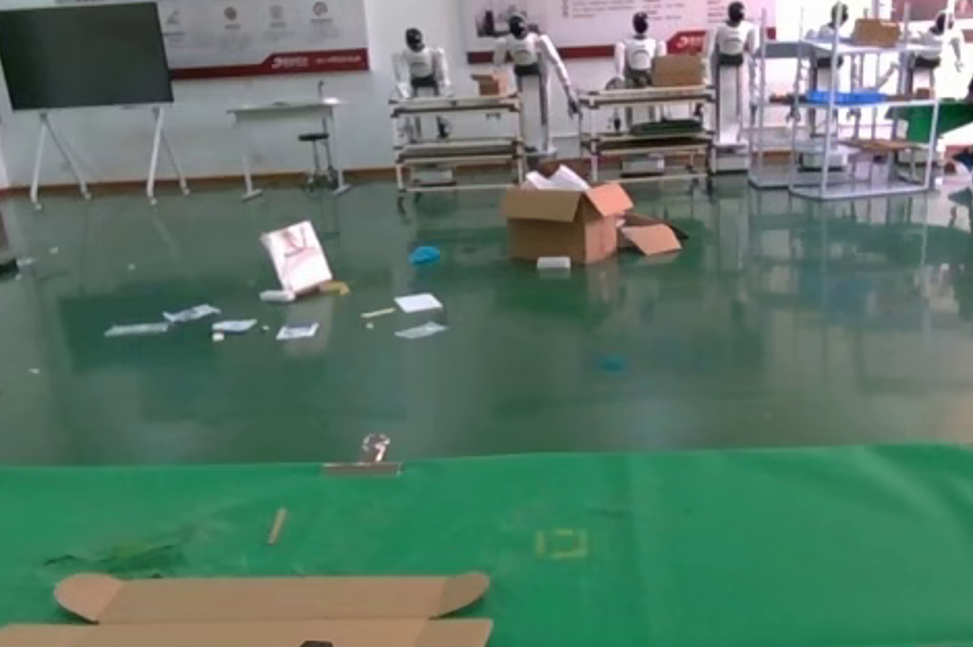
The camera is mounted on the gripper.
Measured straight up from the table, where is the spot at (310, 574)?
roughly 0.000 m
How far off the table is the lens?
roughly 0.358 m
